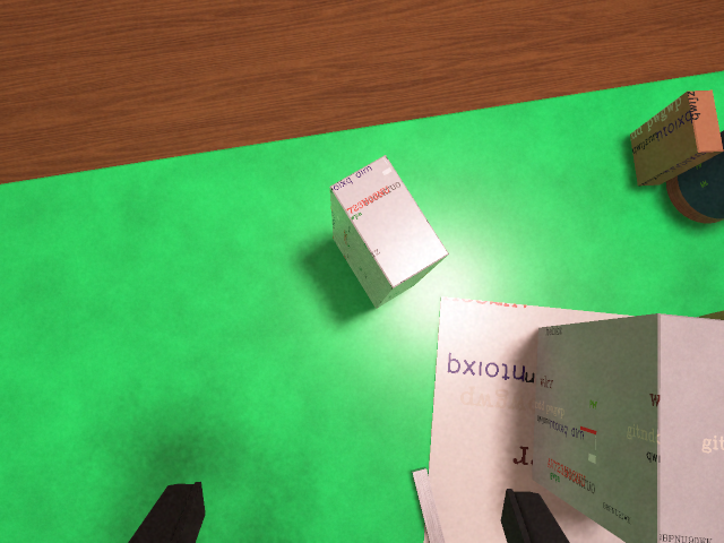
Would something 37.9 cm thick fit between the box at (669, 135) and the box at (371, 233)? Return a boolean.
false
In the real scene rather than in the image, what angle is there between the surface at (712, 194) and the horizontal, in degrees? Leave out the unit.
90
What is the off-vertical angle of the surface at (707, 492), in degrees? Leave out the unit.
90
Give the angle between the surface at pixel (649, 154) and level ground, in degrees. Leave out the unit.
90
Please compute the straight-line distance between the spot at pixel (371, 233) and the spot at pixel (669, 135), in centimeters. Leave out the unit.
26.7
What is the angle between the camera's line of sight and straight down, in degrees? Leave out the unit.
9
